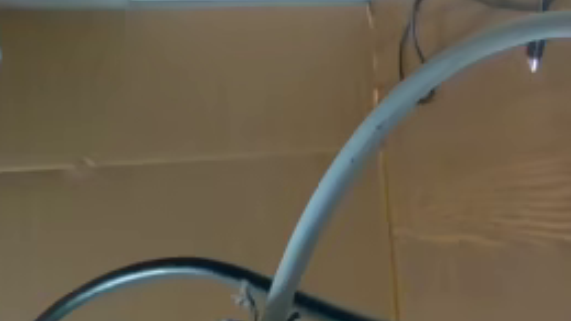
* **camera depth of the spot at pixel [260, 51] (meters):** 1.00
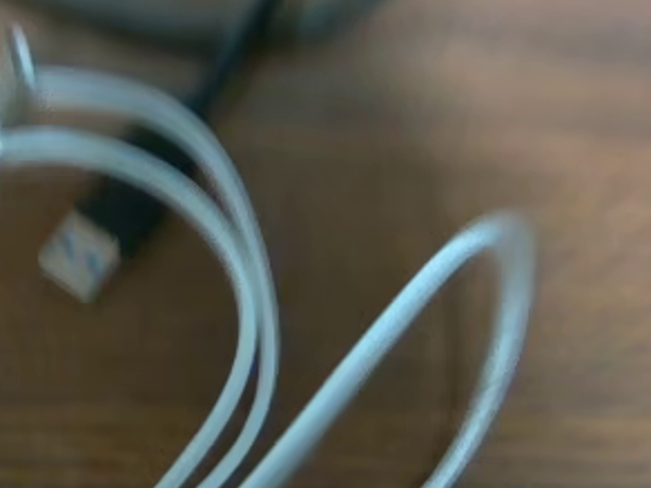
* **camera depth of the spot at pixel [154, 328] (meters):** 0.14
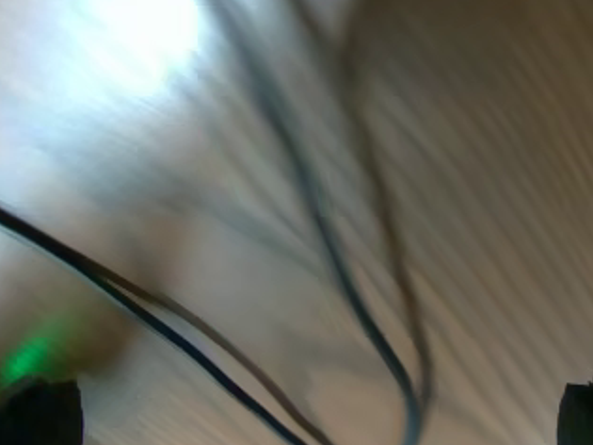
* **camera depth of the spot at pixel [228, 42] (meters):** 0.15
